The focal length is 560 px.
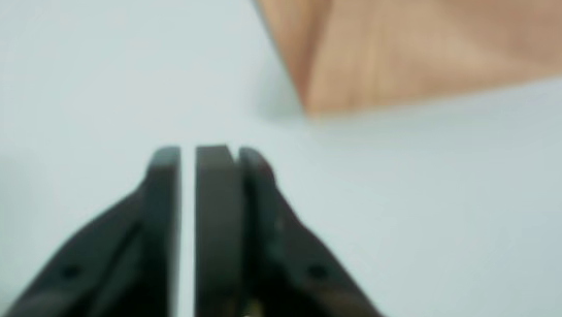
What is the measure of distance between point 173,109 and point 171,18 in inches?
1.40

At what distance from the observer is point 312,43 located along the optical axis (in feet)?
0.69

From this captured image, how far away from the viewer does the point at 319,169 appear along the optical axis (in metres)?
0.22

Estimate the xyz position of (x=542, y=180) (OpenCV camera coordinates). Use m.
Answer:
(0.084, 0.008, 0.197)

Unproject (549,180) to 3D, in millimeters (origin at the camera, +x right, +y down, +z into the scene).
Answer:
(86, 8, 196)

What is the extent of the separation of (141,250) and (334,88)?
0.13 m

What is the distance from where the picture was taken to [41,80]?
0.24 meters

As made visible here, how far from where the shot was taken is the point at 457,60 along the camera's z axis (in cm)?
19.9

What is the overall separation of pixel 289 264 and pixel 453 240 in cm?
13.4

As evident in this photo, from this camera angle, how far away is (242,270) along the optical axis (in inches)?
3.62

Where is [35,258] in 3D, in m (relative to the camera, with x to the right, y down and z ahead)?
(-0.121, 0.049, 0.259)

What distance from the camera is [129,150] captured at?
237mm

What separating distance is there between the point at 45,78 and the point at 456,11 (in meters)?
0.17

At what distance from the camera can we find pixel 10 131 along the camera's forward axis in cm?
25.3

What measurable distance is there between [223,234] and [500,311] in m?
0.15

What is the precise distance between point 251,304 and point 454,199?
0.421 ft

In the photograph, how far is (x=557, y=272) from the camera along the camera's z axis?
0.20 m

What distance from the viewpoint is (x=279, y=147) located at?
0.718 ft
